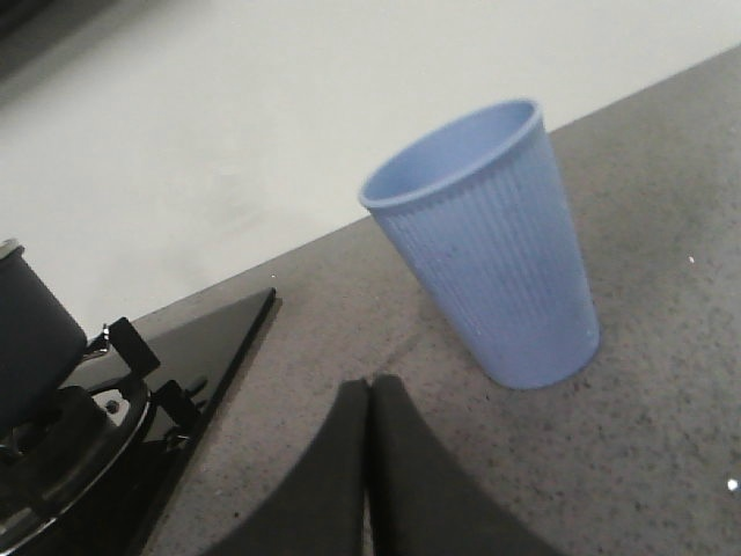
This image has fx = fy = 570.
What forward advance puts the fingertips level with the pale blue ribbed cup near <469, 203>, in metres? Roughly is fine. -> 0.10 m
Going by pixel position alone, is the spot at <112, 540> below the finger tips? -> yes
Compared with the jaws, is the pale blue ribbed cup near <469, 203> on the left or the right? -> right
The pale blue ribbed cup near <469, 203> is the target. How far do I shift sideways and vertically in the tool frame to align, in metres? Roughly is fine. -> 0.03 m to the right and 0.02 m up
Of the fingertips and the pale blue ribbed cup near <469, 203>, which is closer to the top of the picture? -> the pale blue ribbed cup near <469, 203>
